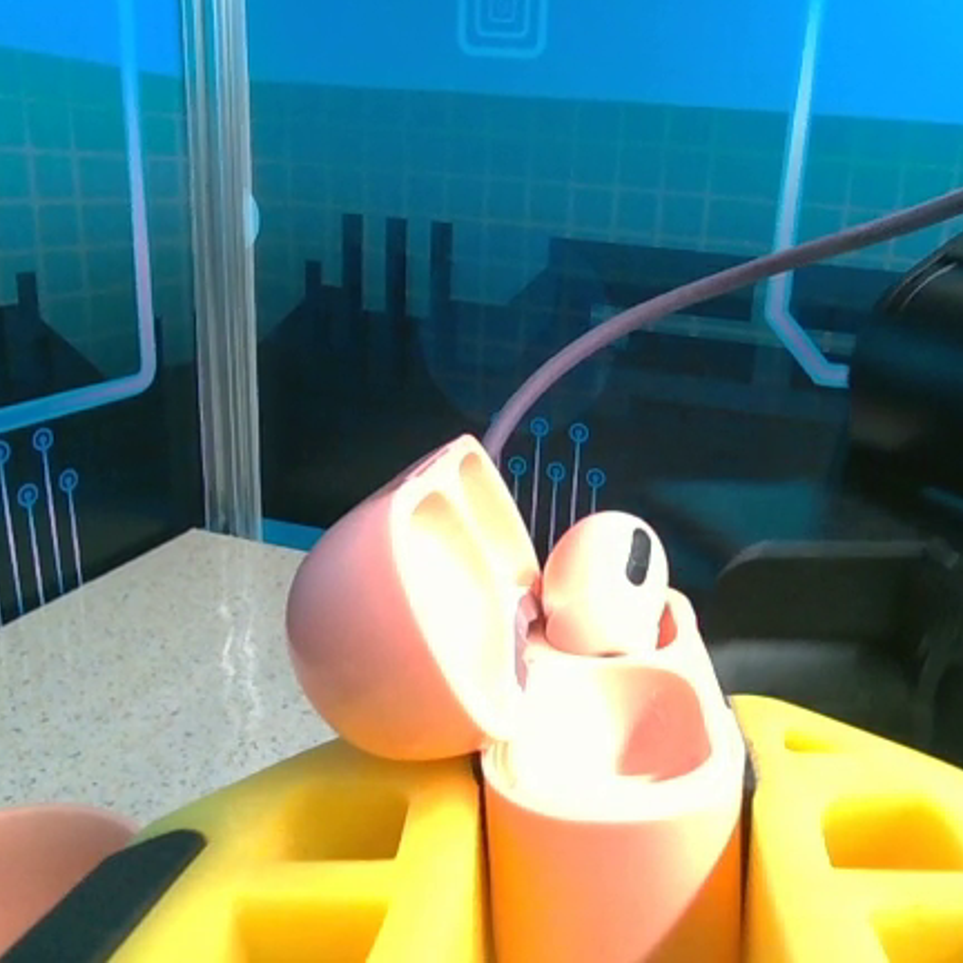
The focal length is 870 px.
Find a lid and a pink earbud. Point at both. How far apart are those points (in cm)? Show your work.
Lid: at (415, 594), depth ≈ 6.0 cm
Pink earbud: at (602, 574), depth ≈ 9.1 cm
Offset across the image ≈ 1.3 cm
Depth offset = 9.1 − 6.0 = 3.1 cm
Distance = √(offset across the image² + depth offset²) = √(1.3² + 3.1²) = 3.4 cm
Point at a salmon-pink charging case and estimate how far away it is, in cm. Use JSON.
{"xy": [614, 756], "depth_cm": 7.2}
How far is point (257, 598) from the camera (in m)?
0.697
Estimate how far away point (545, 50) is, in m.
0.694
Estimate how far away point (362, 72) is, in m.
0.734
